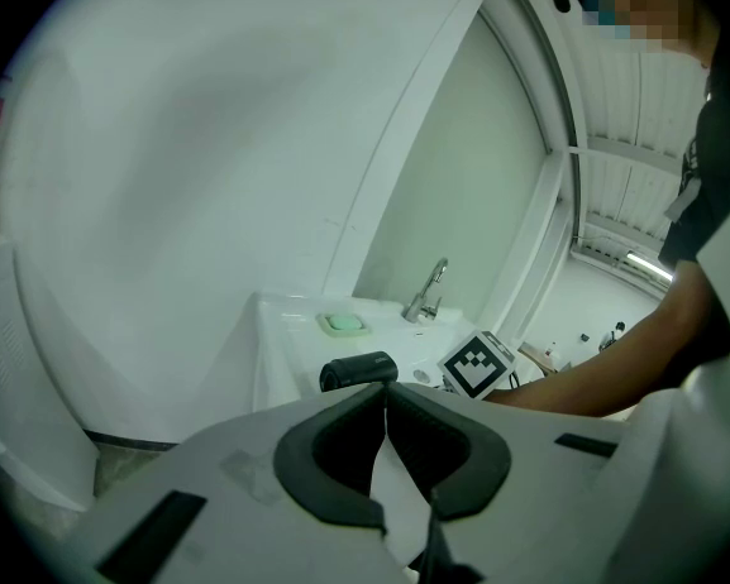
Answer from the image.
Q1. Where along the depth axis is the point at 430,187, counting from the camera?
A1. Estimated at 70.8 cm.

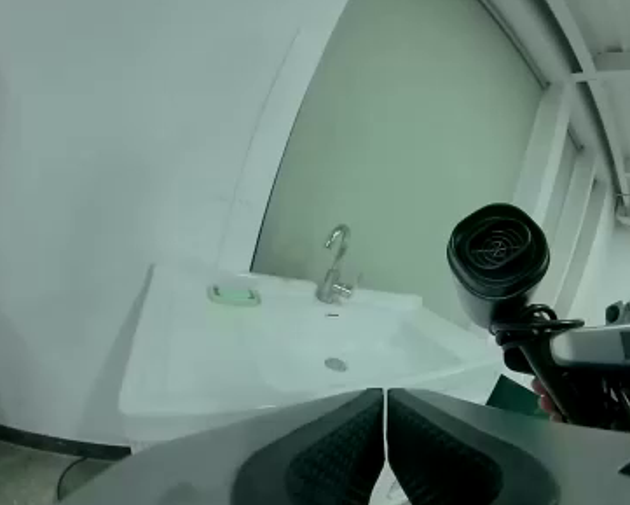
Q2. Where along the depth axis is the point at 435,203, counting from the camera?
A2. Estimated at 119.5 cm.

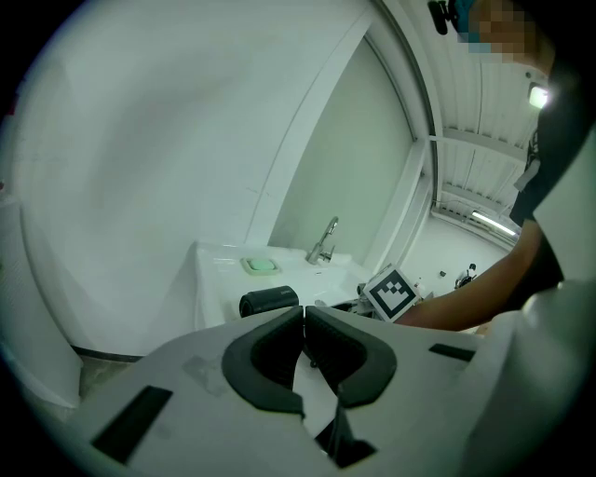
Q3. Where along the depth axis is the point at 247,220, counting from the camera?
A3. Estimated at 46.6 cm.

